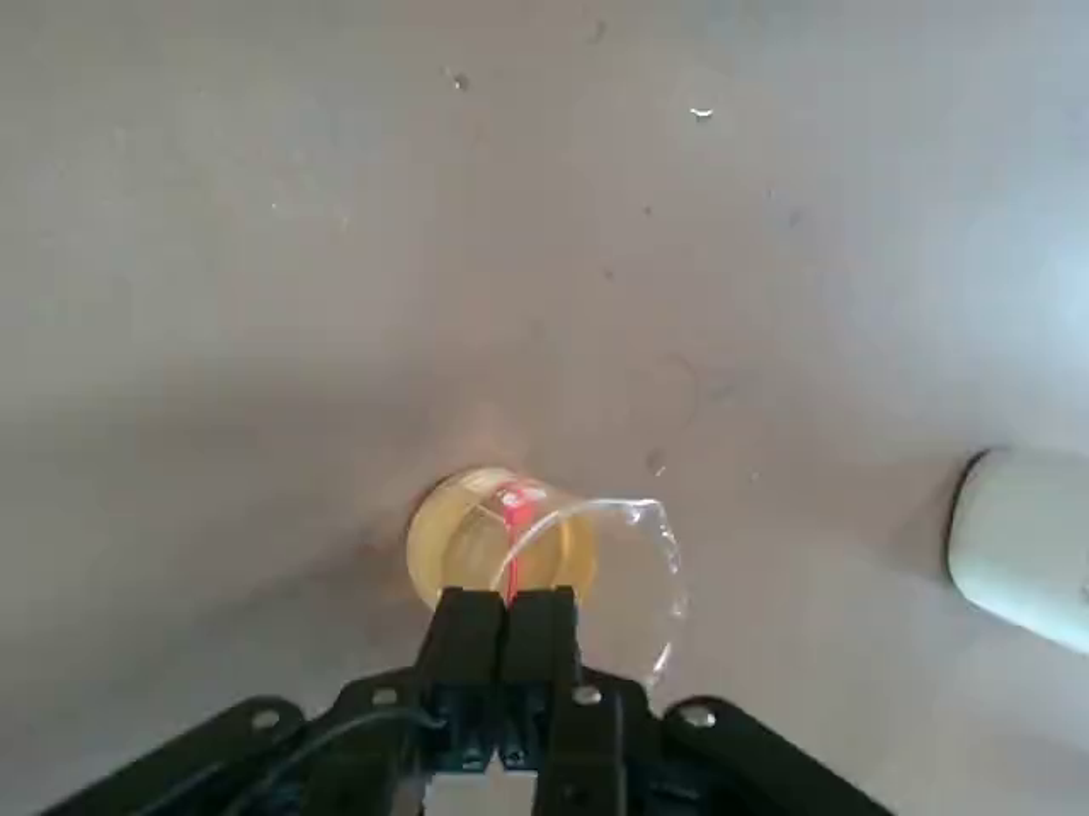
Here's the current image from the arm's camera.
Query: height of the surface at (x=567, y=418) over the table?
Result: 0 mm
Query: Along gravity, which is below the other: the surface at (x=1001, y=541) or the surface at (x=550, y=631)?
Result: The surface at (x=1001, y=541)
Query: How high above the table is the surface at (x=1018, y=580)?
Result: 52 mm
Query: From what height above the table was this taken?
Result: 267 mm
